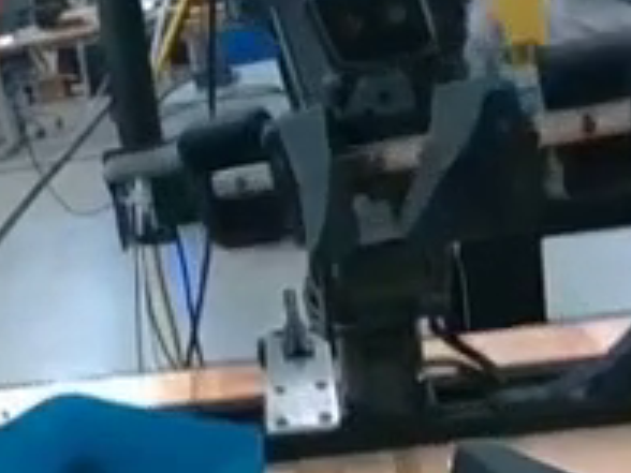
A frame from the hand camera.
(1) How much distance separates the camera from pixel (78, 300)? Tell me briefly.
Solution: 363.6cm or so.
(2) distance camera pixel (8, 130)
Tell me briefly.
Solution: It's 567.2cm away.
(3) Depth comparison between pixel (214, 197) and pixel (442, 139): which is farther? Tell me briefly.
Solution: That's pixel (214, 197).
